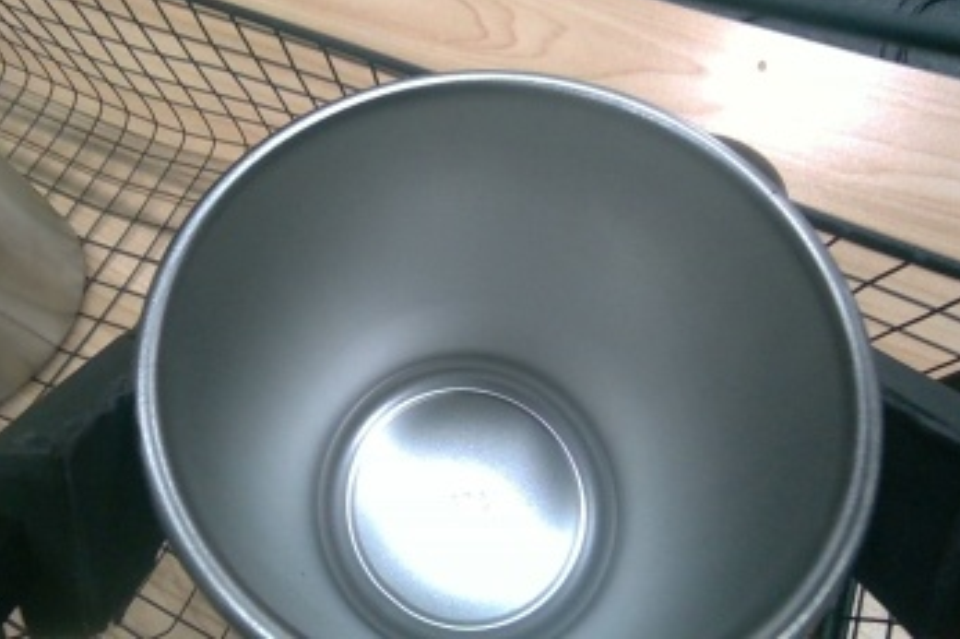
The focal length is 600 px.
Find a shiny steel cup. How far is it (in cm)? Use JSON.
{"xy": [510, 402], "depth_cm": 11.4}
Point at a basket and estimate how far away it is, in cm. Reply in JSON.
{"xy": [123, 78], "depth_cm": 24.6}
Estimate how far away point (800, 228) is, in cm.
7.1
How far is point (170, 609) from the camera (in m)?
0.161
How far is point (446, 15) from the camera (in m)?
0.251
